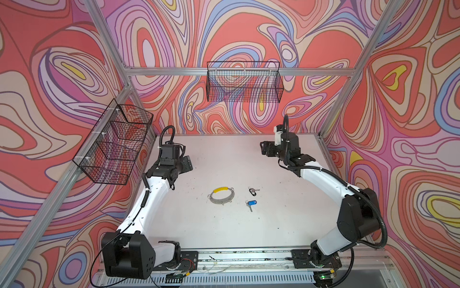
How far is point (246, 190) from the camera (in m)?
0.96
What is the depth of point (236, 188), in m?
0.97
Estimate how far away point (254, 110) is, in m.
1.15
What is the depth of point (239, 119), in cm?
120.4
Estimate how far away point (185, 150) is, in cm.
72.0
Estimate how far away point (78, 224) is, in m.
0.64
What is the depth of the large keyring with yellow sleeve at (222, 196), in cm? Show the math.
Endpoints: (210, 200), (234, 191)
Actual size ≈ 13.6 cm
Size in the image = √((234 - 210)² + (200 - 191)²) = 26 px
Focal length ≈ 180 px
Depth = focal length × actual size / size in the image = 180 × 13.6 / 26 = 94.2 cm
